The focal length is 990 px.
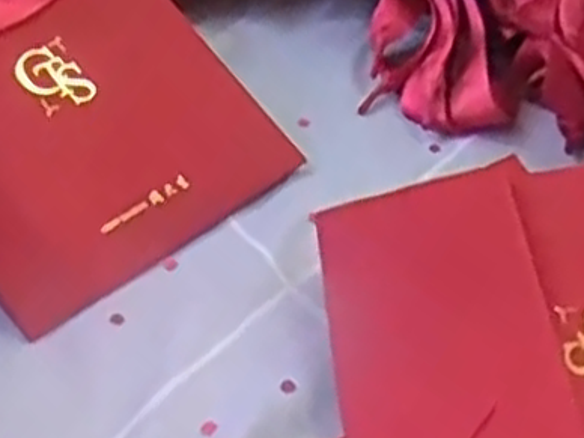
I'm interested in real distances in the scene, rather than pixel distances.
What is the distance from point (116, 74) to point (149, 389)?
0.14 metres

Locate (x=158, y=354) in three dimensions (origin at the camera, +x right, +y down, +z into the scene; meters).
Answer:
(-0.047, 0.048, 0.351)

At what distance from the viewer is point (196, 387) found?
0.34 m

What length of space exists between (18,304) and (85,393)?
4.7 centimetres

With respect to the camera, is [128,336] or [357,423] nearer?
[357,423]

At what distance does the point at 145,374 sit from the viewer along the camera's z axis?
1.137 ft

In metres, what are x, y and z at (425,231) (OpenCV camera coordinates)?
(0.046, 0.004, 0.346)

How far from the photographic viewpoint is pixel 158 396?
0.34 metres

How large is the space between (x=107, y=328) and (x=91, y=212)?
0.167 feet

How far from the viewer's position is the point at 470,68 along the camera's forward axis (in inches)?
17.79

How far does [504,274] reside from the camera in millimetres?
331

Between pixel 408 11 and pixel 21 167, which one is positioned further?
pixel 408 11

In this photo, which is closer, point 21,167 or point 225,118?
point 21,167

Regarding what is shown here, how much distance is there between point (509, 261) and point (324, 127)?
0.476 ft

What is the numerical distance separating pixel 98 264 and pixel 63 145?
54mm

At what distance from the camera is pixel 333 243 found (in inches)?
14.06

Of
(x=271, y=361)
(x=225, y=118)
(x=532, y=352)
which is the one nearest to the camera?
(x=532, y=352)

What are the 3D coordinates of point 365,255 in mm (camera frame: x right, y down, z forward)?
(25, 13, 348)

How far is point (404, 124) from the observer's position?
0.45 meters

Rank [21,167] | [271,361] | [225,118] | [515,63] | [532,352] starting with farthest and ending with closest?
[515,63] > [225,118] > [21,167] > [271,361] > [532,352]

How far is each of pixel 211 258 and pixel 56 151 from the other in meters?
0.08

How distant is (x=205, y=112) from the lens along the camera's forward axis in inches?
16.64

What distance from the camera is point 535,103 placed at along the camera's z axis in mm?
459
